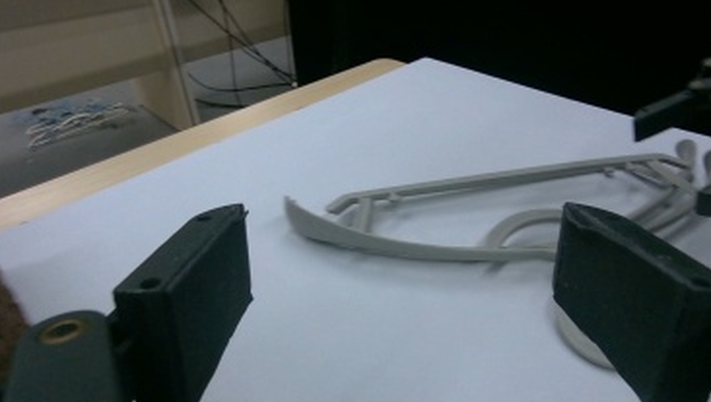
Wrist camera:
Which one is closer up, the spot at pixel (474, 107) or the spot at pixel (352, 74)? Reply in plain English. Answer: That's the spot at pixel (474, 107).
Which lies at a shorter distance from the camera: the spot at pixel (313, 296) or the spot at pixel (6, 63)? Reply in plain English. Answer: Should be the spot at pixel (313, 296).
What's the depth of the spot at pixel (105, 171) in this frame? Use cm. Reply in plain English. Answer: The depth is 47.9 cm.
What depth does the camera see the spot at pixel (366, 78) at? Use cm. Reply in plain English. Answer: Its depth is about 67.8 cm.
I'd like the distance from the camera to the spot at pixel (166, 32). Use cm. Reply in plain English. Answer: 151.3 cm, roughly.
